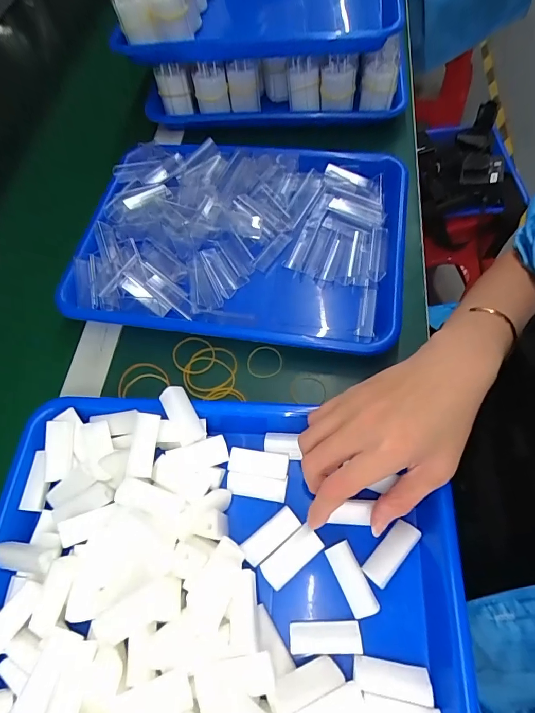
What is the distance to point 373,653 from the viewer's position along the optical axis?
0.256 meters

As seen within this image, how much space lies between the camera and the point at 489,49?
1.722 meters

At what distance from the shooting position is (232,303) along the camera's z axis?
393mm

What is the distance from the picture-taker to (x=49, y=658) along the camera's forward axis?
246 millimetres

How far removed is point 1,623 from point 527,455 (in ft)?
1.181

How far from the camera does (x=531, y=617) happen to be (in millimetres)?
249

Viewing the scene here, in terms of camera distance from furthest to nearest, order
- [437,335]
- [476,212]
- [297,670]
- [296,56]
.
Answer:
[476,212]
[296,56]
[437,335]
[297,670]

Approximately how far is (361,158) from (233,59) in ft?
0.596

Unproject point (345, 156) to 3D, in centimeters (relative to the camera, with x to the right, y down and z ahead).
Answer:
(8.6, -22.0, 43.5)

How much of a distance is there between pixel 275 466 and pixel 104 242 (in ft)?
0.936

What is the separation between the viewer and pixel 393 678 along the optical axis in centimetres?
24.4

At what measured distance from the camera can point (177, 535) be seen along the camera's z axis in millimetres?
273

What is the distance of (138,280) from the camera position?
39.3 cm

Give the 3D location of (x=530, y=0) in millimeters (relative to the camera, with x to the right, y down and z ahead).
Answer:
(860, -1164, 1293)

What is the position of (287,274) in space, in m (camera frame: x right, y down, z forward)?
(0.021, -0.085, 0.415)

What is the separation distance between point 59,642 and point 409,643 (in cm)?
22.5

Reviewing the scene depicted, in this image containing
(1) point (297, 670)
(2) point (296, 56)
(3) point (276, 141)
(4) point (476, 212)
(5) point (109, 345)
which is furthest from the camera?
(4) point (476, 212)

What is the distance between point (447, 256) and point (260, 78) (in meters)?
0.498

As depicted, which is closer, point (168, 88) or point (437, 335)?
point (437, 335)

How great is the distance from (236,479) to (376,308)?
0.668ft

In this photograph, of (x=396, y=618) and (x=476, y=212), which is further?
(x=476, y=212)

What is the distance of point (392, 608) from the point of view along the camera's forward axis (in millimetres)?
265
